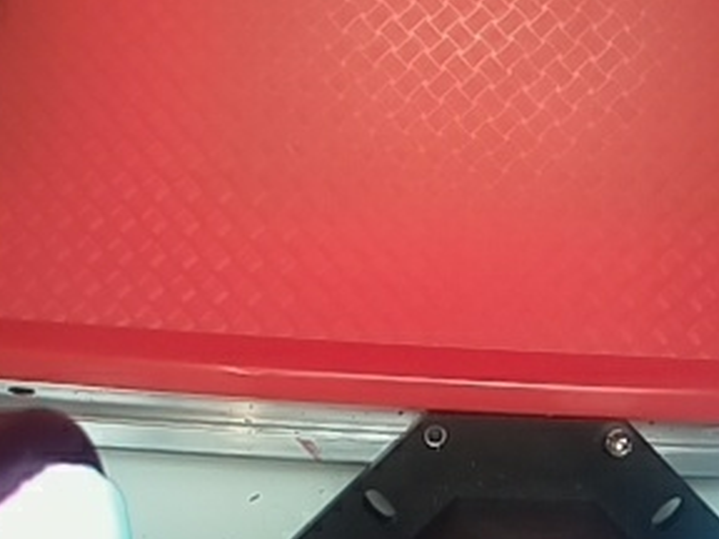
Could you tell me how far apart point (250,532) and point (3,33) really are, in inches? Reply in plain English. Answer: A string stretched from point (250,532) to point (3,33) would measure 8 inches.
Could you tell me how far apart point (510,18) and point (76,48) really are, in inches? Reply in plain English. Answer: A string stretched from point (510,18) to point (76,48) would measure 6 inches.
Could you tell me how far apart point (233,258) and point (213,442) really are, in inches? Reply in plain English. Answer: A string stretched from point (233,258) to point (213,442) would measure 3 inches.
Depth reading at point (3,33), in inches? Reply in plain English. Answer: From where the picture was taken, point (3,33) is about 12 inches away.
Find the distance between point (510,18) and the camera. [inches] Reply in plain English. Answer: The camera is separated from point (510,18) by 11 inches.
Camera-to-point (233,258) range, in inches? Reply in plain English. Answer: The scene depth at point (233,258) is 12 inches.
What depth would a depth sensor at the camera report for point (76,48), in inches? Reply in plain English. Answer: Along the camera's viewing axis, point (76,48) is 12 inches out.
